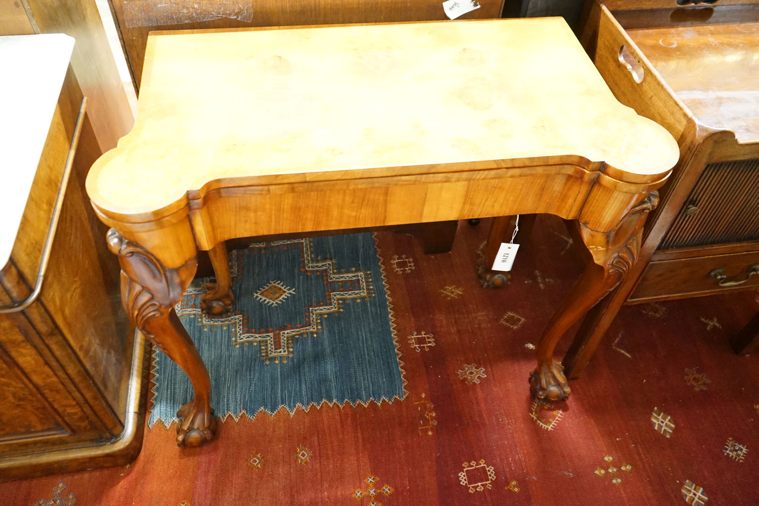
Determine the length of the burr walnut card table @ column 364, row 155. Roughly 0.94 m.
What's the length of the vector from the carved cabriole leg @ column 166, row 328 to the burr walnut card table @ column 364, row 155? Roughly 0.46 m.
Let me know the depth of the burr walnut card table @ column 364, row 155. Roughly 1.16 m.
